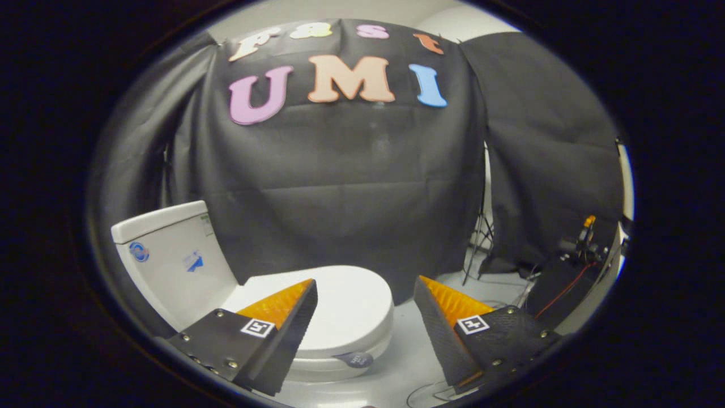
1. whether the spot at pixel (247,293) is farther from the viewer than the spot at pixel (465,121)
No
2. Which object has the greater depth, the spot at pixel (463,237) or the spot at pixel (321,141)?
The spot at pixel (463,237)
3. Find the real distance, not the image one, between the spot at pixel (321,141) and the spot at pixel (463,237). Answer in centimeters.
About 80.8 centimeters
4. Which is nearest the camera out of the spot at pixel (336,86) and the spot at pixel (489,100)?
The spot at pixel (336,86)
